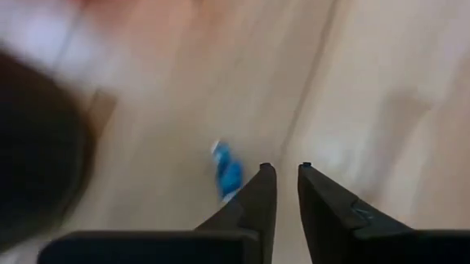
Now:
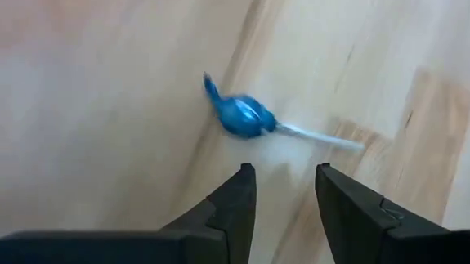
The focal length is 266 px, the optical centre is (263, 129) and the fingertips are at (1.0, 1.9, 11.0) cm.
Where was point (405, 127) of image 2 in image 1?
[452, 96]
